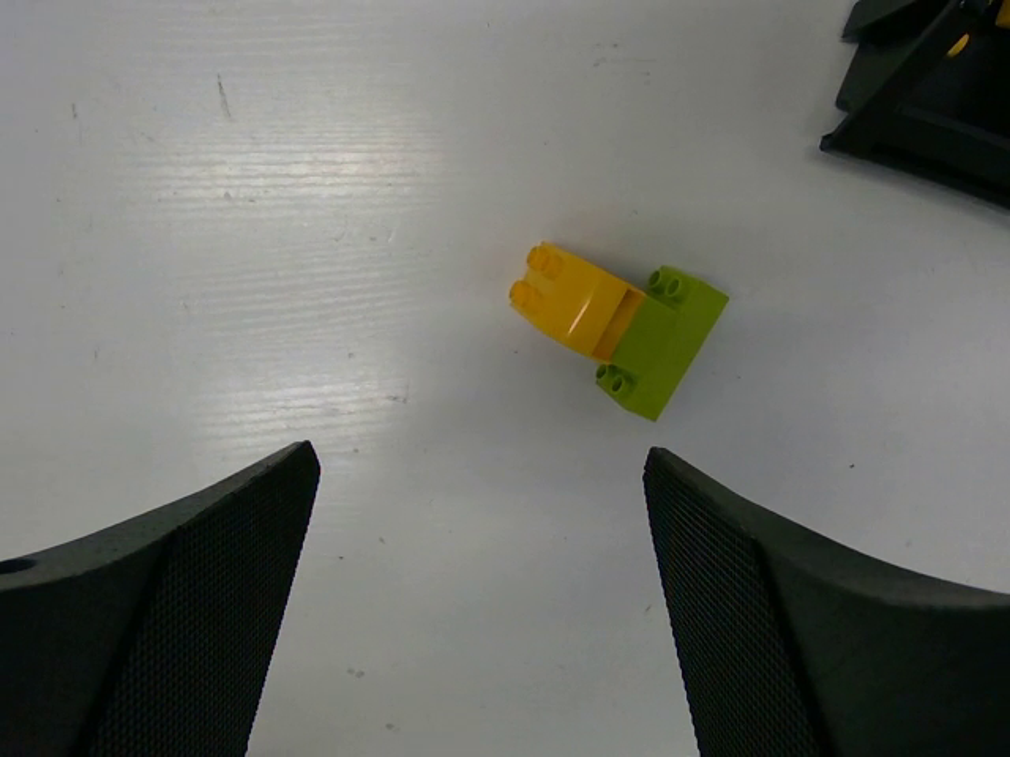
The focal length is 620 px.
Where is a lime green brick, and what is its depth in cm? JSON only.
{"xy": [674, 319], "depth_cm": 25.9}
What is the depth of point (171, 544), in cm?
8.7
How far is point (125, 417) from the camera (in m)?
0.298
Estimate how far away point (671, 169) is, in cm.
27.7
